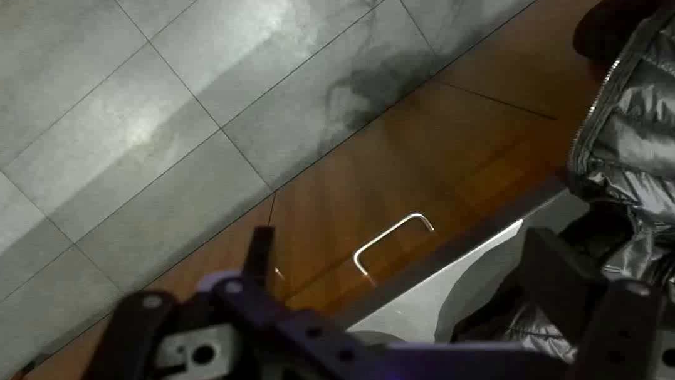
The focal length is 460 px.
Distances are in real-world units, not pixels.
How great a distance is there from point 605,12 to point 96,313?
5.079ft

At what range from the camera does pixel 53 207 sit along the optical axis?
52.94 inches

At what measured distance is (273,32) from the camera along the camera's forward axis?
1234 mm

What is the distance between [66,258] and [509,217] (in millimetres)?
1395

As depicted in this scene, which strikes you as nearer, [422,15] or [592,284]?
[592,284]

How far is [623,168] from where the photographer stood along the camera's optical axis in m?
0.43

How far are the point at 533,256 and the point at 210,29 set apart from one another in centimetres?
122.2

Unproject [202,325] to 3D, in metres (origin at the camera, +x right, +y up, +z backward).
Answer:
(-0.032, -0.032, -0.107)

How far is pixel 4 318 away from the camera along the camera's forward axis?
1447 mm

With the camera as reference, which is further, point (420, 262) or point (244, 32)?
point (244, 32)

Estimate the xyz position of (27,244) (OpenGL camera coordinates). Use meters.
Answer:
(-0.957, -0.168, -1.375)

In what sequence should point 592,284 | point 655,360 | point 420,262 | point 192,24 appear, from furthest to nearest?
1. point 192,24
2. point 420,262
3. point 592,284
4. point 655,360

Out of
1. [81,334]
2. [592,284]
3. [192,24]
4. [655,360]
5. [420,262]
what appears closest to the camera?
[655,360]

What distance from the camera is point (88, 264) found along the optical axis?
55.36 inches

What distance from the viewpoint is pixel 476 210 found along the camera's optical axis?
53.7 centimetres

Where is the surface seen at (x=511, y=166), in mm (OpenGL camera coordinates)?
(211, 29, -572)

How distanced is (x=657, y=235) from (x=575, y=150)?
12.1cm

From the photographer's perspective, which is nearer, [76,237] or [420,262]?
[420,262]

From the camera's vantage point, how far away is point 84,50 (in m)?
1.21

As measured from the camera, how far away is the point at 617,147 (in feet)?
1.39

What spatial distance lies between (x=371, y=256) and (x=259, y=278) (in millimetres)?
491

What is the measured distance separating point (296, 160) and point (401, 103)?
343 millimetres

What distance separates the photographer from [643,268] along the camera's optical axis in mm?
422
